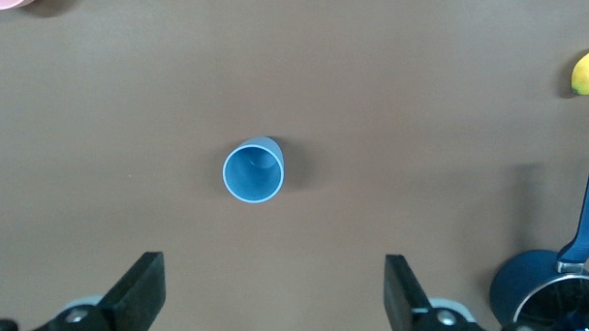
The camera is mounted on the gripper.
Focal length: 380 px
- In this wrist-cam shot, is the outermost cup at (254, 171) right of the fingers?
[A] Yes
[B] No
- B
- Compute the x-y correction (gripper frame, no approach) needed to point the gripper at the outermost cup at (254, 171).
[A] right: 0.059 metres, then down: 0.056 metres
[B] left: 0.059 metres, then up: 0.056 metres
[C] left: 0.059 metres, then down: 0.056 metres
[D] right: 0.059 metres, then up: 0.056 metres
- C
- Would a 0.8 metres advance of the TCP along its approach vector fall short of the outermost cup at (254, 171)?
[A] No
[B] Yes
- A
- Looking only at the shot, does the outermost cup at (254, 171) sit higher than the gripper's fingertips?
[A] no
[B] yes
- B
